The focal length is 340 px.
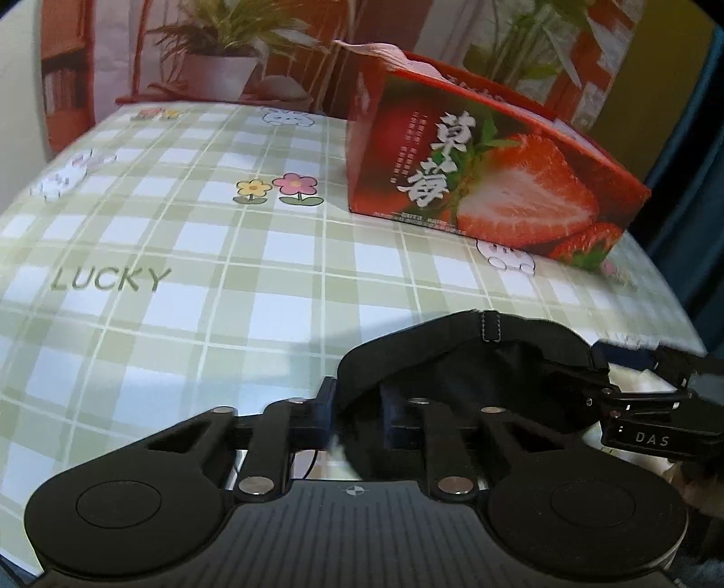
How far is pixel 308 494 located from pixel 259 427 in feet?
0.10

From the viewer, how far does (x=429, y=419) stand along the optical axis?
0.289 feet

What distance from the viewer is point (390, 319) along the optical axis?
20.8cm

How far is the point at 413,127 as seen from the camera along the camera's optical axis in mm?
217

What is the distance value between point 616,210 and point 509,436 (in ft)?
1.04

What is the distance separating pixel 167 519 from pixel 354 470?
104 millimetres

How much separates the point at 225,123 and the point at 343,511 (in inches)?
16.80

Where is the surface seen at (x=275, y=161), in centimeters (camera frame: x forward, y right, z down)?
(30.5, -7.9, -13.9)

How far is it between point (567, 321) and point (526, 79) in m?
0.50

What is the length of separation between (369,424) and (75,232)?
25.3cm

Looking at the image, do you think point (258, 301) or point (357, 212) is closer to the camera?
point (258, 301)

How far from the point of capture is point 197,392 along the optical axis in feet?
0.48

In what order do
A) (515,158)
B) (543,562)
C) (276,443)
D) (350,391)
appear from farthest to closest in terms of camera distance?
(515,158)
(350,391)
(276,443)
(543,562)

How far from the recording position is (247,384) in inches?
6.20

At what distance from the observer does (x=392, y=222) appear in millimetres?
280

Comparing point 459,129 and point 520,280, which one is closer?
point 459,129

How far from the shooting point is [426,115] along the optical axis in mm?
209

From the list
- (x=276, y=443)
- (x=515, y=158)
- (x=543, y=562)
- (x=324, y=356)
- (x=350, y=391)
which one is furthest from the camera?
(x=515, y=158)

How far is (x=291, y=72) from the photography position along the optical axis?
0.46m

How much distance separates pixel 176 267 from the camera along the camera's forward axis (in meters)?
0.19

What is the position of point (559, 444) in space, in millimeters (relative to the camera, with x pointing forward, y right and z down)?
(68, 51, 35)

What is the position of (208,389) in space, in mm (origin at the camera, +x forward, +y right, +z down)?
(150, -72, 42)

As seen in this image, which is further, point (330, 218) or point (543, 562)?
point (330, 218)
